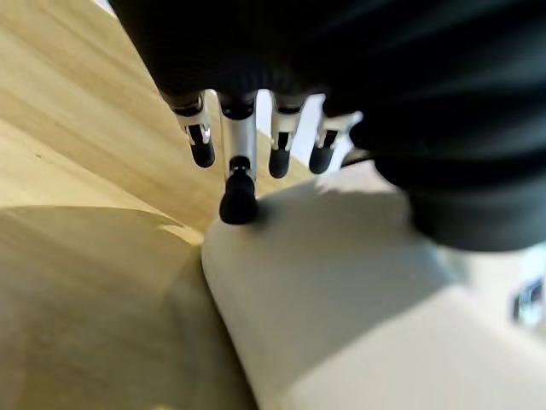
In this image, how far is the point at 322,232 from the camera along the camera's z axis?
0.092 meters

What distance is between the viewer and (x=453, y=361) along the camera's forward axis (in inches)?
2.66

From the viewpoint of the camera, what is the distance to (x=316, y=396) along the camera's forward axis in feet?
0.222

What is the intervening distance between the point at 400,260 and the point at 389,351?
0.083 ft

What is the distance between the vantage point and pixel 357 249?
8.3 centimetres

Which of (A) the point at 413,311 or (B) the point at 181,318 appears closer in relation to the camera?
(A) the point at 413,311

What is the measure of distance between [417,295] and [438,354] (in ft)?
0.049

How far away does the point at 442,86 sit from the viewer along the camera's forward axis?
4.1 centimetres

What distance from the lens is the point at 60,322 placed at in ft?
0.235

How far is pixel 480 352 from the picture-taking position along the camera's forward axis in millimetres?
68

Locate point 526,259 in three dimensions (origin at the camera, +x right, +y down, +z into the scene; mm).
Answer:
(66, 10, 70)

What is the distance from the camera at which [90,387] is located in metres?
0.065

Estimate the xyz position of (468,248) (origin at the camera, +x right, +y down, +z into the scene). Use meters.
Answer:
(0.053, 0.007, 0.073)

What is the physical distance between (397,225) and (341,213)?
0.061 ft

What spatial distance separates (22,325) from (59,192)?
6.5 cm

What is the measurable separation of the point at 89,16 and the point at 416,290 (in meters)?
0.183

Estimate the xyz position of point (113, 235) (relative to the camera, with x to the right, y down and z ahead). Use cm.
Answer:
(-6.9, 0.6, 11.1)

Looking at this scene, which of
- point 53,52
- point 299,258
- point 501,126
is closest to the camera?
point 501,126

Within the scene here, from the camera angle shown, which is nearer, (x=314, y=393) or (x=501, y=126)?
(x=501, y=126)

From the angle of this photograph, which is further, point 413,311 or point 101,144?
point 101,144

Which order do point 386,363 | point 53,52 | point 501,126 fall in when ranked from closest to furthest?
point 501,126 → point 386,363 → point 53,52

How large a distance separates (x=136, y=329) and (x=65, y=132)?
0.125 m

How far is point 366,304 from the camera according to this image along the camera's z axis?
71 mm
